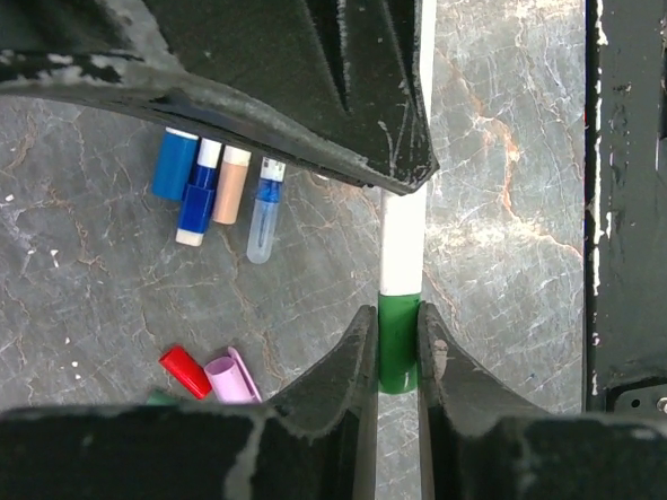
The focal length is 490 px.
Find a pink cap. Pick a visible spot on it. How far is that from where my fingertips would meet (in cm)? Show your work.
Where the fingertips would meet: pixel (398, 314), depth: about 14.9 cm
Pink cap: pixel (226, 370), depth: about 25.0 cm
Ahead = object depth - fingertip depth = 25.0 - 14.9 = 10.1 cm
Right of the fingertips: about -9.0 cm
Down from the fingertips: about 4.2 cm
Total distance = sqrt(ahead^2 + right^2 + down^2) = sqrt(10.1^2 + (-9.0)^2 + 4.2^2) = 14.2 cm
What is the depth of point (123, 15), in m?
0.05
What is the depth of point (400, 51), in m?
0.10
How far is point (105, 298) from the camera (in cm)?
25.1
